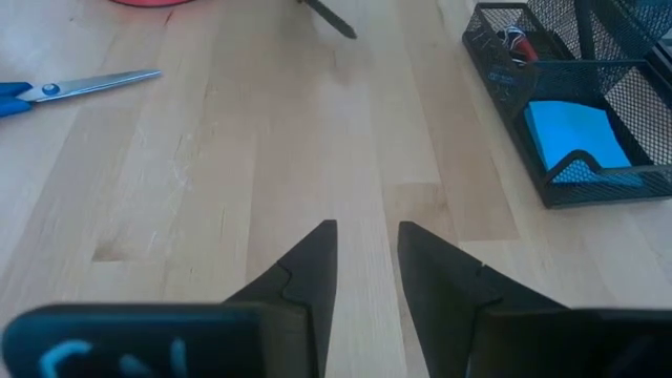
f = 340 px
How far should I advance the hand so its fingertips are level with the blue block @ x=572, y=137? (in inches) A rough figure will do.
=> Depth-wise, along the approach, the blue block @ x=572, y=137 lies in front of the fingers by 7 inches.
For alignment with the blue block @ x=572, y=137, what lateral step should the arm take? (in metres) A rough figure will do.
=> For the fingers to line up with the blue block @ x=572, y=137, the hand should shift 0.18 metres to the right.
